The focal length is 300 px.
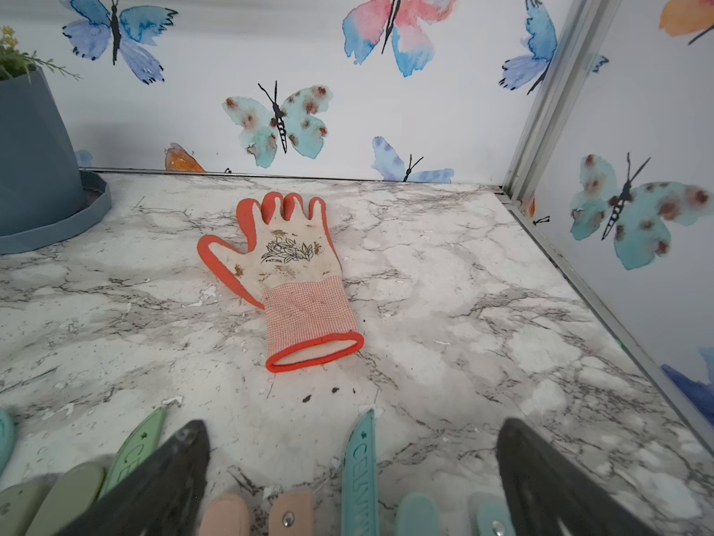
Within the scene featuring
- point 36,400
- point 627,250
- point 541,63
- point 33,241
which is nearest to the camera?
point 36,400

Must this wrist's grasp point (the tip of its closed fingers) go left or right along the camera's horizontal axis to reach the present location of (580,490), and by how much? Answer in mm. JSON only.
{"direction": "right", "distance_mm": 52}

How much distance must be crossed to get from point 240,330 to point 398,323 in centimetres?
12.8

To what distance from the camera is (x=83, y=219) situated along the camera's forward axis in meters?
0.294

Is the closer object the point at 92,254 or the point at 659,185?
the point at 92,254

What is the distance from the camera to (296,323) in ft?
0.733

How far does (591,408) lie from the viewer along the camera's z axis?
21.4 centimetres

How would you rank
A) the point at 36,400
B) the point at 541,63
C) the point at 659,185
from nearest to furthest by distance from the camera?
1. the point at 36,400
2. the point at 659,185
3. the point at 541,63

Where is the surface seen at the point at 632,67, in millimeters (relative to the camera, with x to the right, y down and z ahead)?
(291, -198, 328)

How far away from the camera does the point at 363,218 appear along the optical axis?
0.365 m

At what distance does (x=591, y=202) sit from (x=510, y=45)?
0.684 ft

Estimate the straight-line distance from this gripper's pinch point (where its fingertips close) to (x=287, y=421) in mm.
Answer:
108

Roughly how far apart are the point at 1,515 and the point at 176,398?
8.0 centimetres

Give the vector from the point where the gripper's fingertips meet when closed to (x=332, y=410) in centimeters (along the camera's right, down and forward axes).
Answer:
(-1.4, 3.6, 10.0)

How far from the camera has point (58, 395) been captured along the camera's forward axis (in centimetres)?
18.4

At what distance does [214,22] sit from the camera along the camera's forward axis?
34.7 cm

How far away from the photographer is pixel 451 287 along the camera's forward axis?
0.292 m

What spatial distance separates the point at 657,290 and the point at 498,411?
23.3cm

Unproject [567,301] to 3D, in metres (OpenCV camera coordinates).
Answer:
(0.198, 0.029, 0.292)

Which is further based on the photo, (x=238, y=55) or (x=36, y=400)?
(x=238, y=55)

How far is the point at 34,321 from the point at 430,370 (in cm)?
30.3

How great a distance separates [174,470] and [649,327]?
1.357 feet

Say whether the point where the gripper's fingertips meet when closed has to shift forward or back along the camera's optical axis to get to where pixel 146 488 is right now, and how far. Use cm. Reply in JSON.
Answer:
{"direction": "back", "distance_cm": 2.8}

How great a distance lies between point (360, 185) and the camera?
0.429 m

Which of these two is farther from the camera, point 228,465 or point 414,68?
point 414,68

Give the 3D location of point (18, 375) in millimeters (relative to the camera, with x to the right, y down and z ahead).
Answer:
(-224, 66, 190)

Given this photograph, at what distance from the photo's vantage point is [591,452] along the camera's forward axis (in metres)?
0.192
